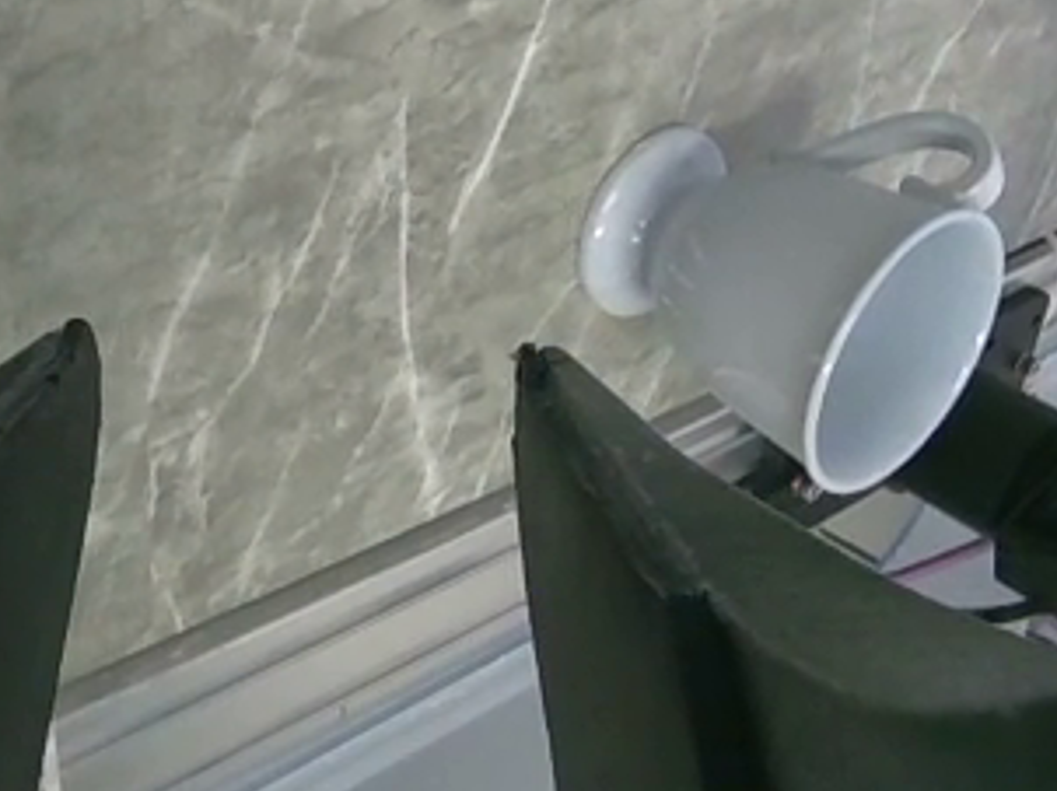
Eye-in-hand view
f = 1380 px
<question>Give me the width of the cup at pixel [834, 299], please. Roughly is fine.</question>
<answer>approx. 11 cm</answer>
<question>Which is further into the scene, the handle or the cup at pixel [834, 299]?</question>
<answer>the handle</answer>
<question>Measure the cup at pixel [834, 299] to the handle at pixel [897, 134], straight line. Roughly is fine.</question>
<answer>approx. 8 cm</answer>
